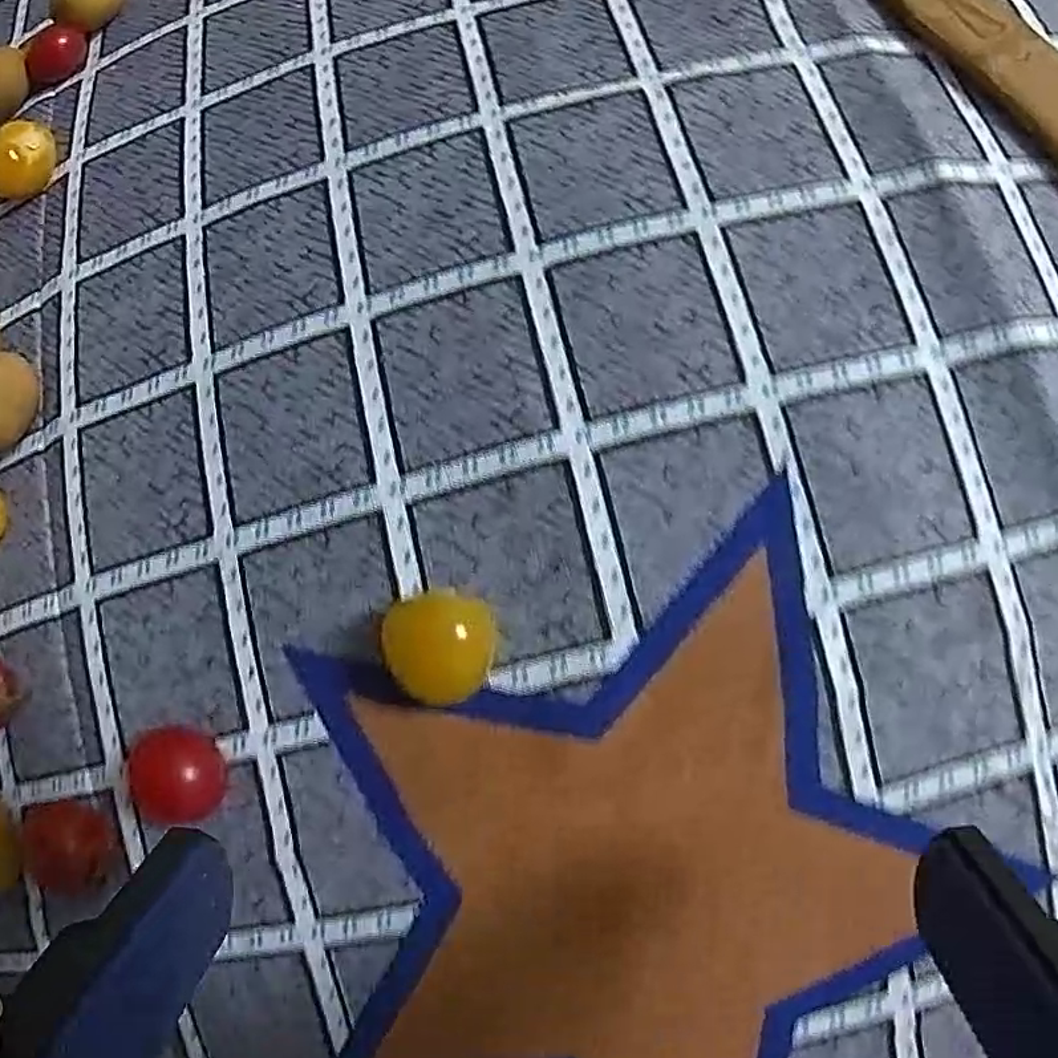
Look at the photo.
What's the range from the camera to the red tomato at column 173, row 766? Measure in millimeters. About 167 millimeters.
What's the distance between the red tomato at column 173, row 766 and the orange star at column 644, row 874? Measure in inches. About 4.3 inches apart.
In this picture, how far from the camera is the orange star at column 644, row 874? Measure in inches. Roughly 6.7 inches from the viewpoint.
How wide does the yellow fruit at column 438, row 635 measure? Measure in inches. Close to 0.9 inches.
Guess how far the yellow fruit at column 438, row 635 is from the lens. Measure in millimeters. That's 163 millimeters.
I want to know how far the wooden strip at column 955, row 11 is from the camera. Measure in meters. Roughly 0.173 meters from the viewpoint.
